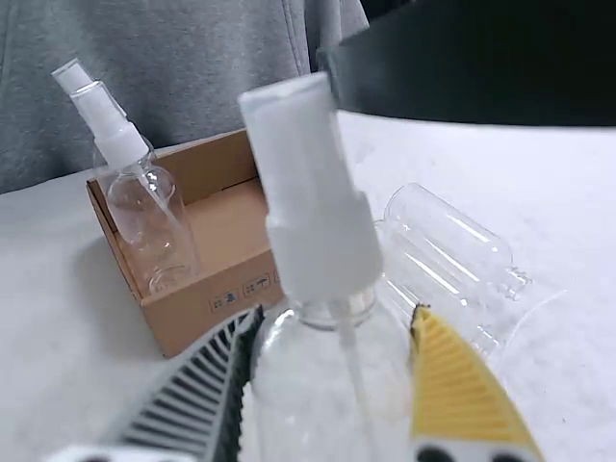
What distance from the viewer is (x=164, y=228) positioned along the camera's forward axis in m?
0.290

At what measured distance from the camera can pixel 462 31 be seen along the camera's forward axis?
0.061 metres

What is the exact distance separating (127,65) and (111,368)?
295 millimetres

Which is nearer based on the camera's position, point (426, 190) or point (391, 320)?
point (391, 320)

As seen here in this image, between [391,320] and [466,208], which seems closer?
[391,320]

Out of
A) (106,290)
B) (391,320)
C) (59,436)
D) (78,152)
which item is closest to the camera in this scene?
(391,320)

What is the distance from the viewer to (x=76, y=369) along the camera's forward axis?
280 millimetres

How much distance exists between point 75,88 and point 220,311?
15.2 centimetres

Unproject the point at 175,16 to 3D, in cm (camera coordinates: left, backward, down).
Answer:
(12.8, -41.6, -20.6)

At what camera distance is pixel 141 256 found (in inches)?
11.79

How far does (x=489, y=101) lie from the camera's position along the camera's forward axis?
0.205 feet

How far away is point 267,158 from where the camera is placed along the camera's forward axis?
8.6 centimetres

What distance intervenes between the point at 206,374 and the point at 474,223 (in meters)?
0.306

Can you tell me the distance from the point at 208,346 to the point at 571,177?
393 millimetres

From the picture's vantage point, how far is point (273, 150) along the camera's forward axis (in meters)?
0.085

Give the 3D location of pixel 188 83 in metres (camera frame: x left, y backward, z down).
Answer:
(0.128, -0.460, -0.158)

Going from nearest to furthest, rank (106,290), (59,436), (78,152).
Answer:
1. (59,436)
2. (106,290)
3. (78,152)

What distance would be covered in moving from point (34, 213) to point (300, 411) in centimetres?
41.8

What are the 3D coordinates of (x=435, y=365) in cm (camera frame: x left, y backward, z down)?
(-2.8, -9.6, 2.9)

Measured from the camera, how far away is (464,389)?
88 millimetres

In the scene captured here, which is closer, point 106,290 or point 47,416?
point 47,416

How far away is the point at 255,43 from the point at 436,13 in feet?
1.439

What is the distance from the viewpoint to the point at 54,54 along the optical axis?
0.393 metres
